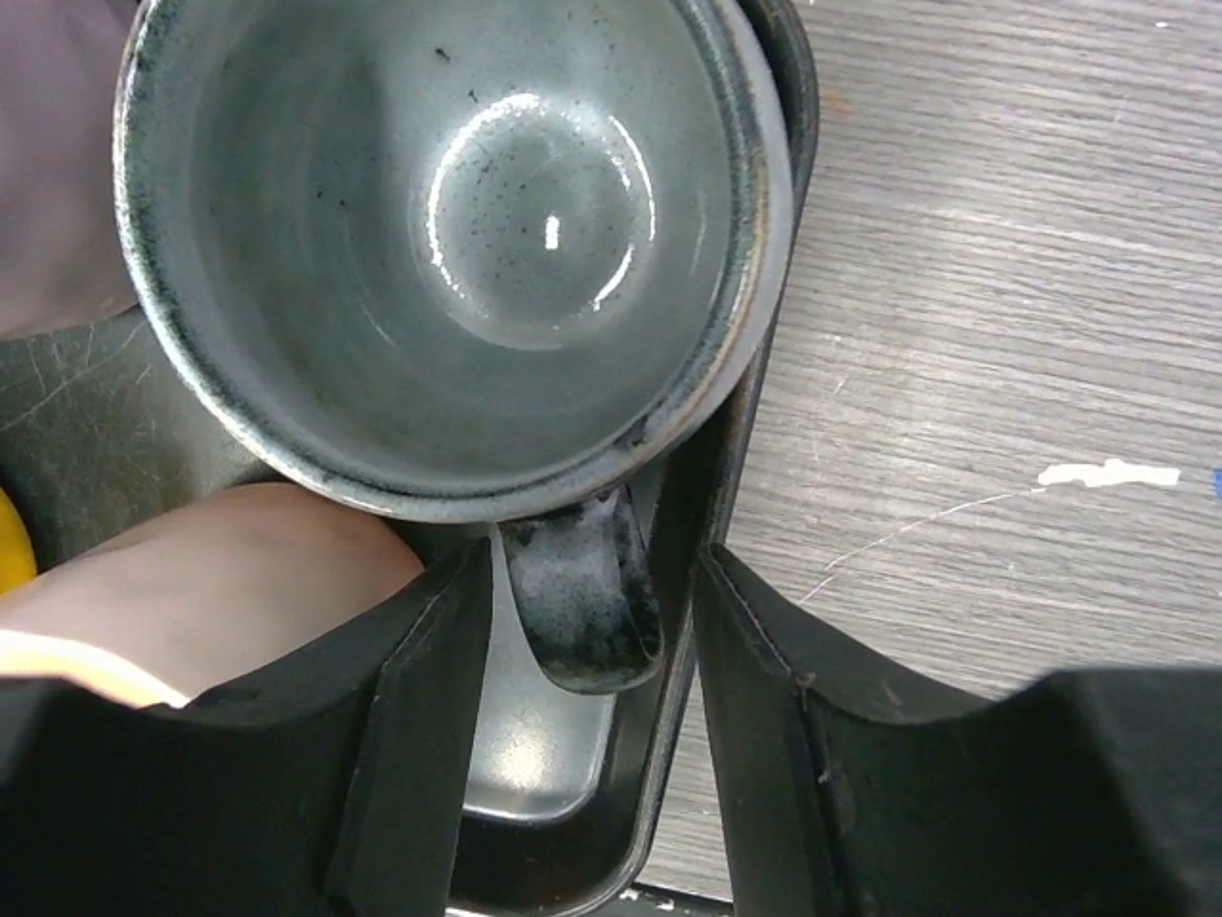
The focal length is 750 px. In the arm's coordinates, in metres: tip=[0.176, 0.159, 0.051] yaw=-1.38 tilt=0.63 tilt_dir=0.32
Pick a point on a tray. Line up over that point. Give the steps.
Tray: at (107, 444)
Where the gripper would land: (589, 557)
Error right in the image ≈ -0.132 m
Error up in the image ≈ 0.013 m
Image right, in the arm's axes = (cos(yaw), sin(yaw)) = (cos(-1.38), sin(-1.38)) = (0.190, -0.982)
Image up, in the arm's axes = (-sin(yaw), cos(yaw)) = (0.982, 0.190)
Move = error right × image right + error up × image up = -0.132 × (0.190, -0.982) + 0.013 × (0.982, 0.190) = (-0.012, 0.132) m
Goal = tip + move = (0.176, 0.159) + (-0.012, 0.132) = (0.164, 0.291) m
Distance to move = √((-0.012)² + 0.132²) = 0.133 m
Already lined up (within 0.02 m)? 0.133 ≥ 0.02, so no
